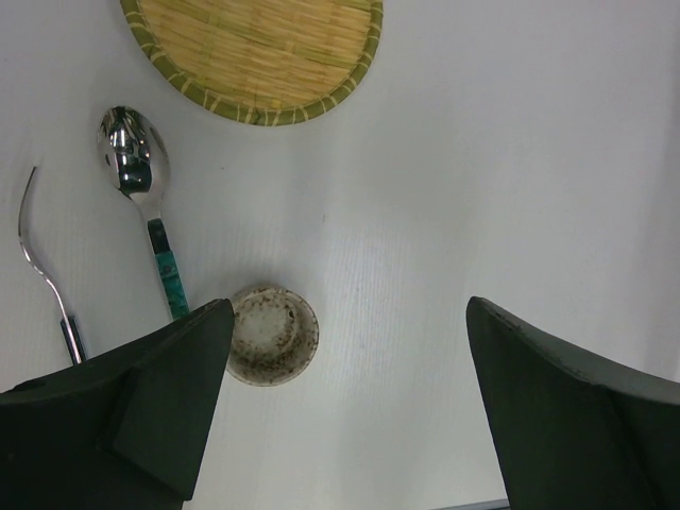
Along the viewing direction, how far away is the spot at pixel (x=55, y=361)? approximately 28.1 cm
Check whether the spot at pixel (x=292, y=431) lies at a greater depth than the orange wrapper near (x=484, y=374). not in view
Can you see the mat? yes
